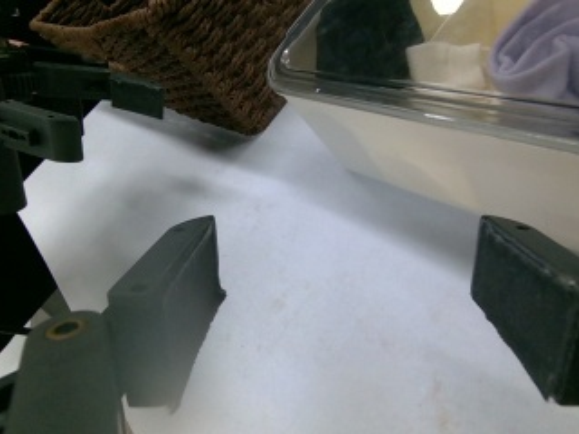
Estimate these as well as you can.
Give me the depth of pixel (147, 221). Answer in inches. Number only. 13.7
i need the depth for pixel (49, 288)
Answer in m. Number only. 1.407
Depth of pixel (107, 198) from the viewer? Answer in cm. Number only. 41.4
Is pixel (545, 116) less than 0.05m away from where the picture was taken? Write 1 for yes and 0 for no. 0
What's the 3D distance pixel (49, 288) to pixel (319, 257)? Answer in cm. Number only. 146.9
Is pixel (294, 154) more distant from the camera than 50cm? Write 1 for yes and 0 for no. 0
